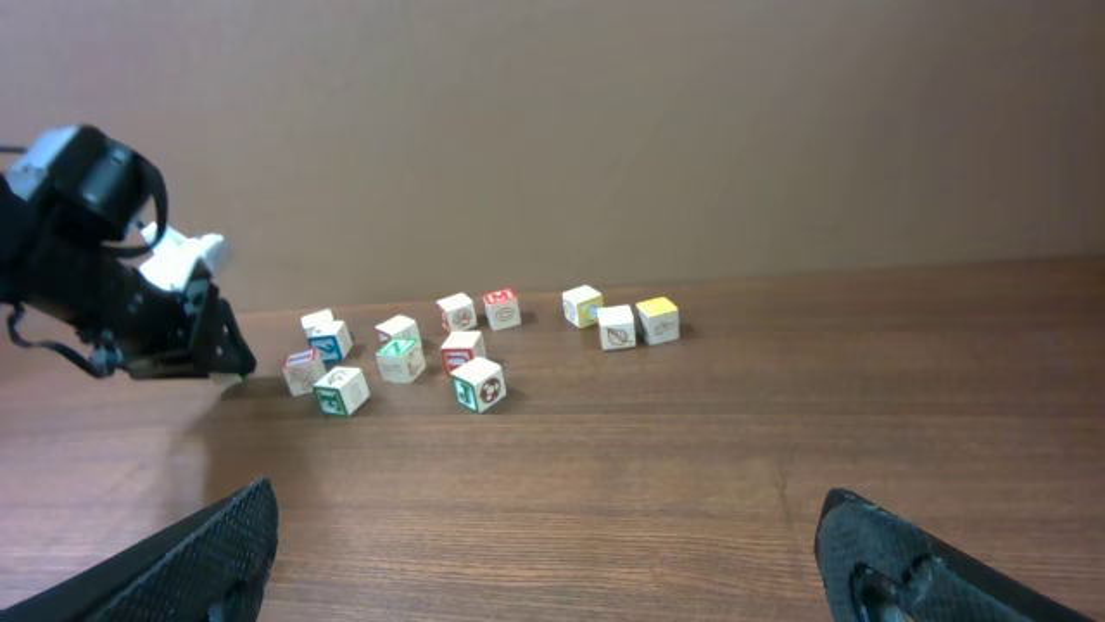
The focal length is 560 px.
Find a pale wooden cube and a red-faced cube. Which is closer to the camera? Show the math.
Pale wooden cube: at (477, 377), depth ≈ 44.2 cm
Red-faced cube: at (461, 346), depth ≈ 48.9 cm
Comparison: 44.2 < 48.9
Closer: pale wooden cube
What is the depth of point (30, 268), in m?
0.344
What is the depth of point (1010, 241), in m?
0.561
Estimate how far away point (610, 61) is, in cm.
53.2
